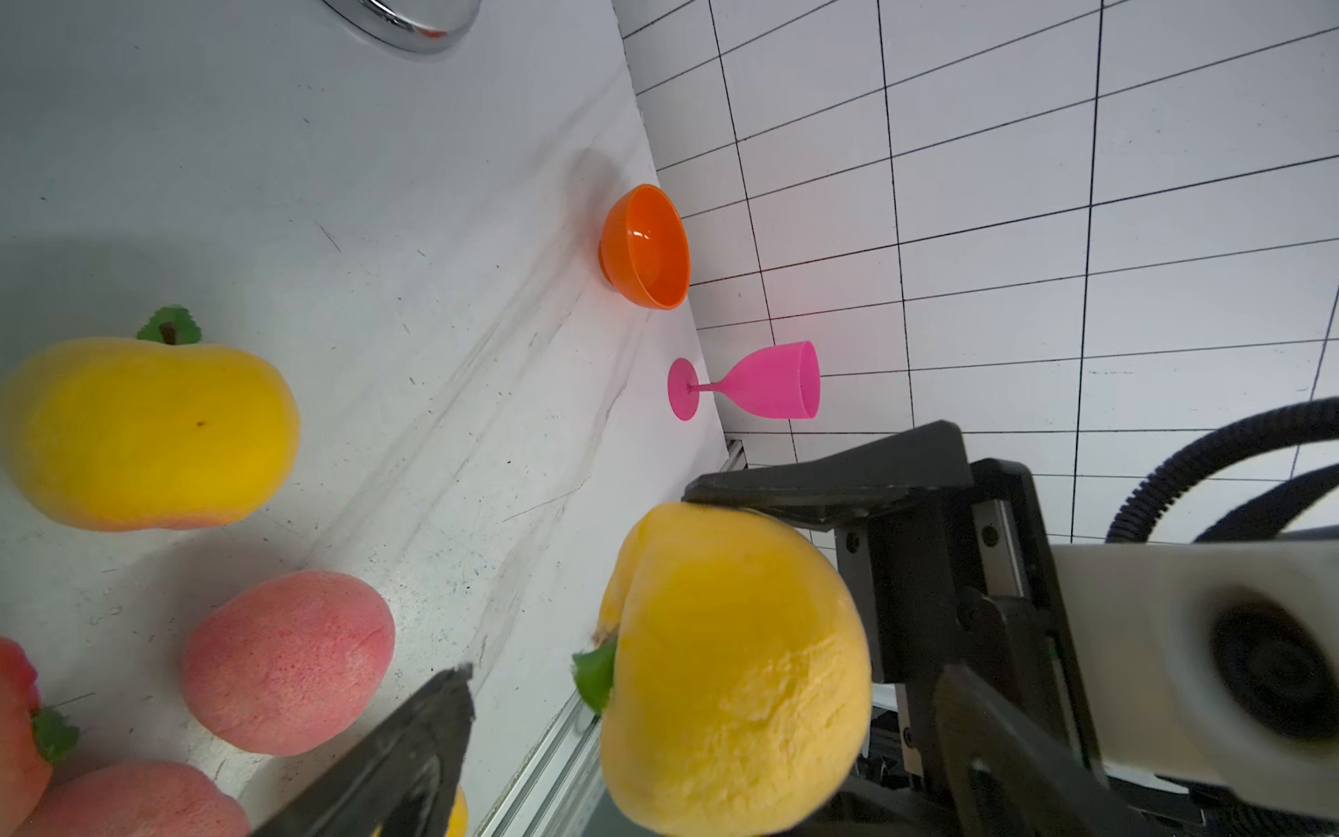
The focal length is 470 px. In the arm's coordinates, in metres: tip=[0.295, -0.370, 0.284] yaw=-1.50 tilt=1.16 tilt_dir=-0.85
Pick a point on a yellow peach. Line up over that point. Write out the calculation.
Yellow peach: pixel (733, 667)
Spot straight below the gripper: (201, 572)
Error right in the picture: about 0.003 m
Error up in the picture: about 0.004 m
Picture right, in the arm's axes = (cos(yaw), sin(yaw)) = (cos(-1.50), sin(-1.50)) = (0.071, -0.997)
Picture up, in the arm's axes = (-sin(yaw), cos(yaw)) = (0.997, 0.071)
Move = error right * picture right + error up * picture up = 0.003 * (0.071, -0.997) + 0.004 * (0.997, 0.071) = (0.004, -0.003) m
New position = tip + move = (0.295, -0.370) + (0.004, -0.003) = (0.299, -0.373) m
Length of the move = sqrt(0.004^2 + (-0.003)^2) = 0.005 m
Already lined up (within 0.02 m)? 0.005 < 0.02, so yes
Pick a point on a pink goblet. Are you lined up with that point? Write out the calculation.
Pink goblet: pixel (769, 380)
Spot straight below the gripper: (201, 572)
Error right in the picture: about 0.387 m
Error up in the picture: about 0.139 m
Picture right, in the arm's axes = (cos(yaw), sin(yaw)) = (cos(-1.50), sin(-1.50)) = (0.071, -0.997)
Picture up, in the arm's axes = (-sin(yaw), cos(yaw)) = (0.997, 0.071)
Move = error right * picture right + error up * picture up = 0.387 * (0.071, -0.997) + 0.139 * (0.997, 0.071) = (0.166, -0.376) m
New position = tip + move = (0.295, -0.370) + (0.166, -0.376) = (0.461, -0.746) m
Length of the move = sqrt(0.166^2 + (-0.376)^2) = 0.411 m
Lined up (within 0.02 m)? 0.411 >= 0.02, so no
